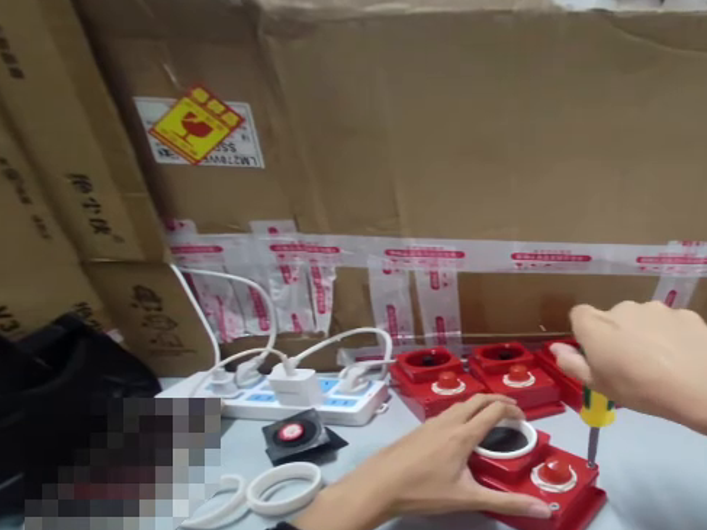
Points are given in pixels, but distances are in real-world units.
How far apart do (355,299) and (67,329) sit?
25.8 centimetres

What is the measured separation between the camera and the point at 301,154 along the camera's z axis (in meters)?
0.502

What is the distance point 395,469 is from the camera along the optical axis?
274 millimetres

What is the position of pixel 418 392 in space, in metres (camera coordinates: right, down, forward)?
(0.058, 0.166, 0.449)

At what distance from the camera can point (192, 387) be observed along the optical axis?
0.551m

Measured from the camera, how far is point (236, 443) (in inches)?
19.70

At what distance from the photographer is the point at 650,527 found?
0.238m

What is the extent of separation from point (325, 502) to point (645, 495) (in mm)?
240

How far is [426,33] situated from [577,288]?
1.045 feet

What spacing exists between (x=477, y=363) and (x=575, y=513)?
0.789 ft

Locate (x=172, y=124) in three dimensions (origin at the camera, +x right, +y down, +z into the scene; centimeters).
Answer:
(-14.6, -15.8, 54.3)

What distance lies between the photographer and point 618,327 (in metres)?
0.199

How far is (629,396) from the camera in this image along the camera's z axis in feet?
0.583

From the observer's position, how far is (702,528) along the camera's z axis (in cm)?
22.3

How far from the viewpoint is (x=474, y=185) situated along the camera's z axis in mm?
455

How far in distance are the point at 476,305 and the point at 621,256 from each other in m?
0.173

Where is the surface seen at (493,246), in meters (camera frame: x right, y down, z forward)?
(0.139, -0.028, 0.470)

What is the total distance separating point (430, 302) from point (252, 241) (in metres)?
0.202
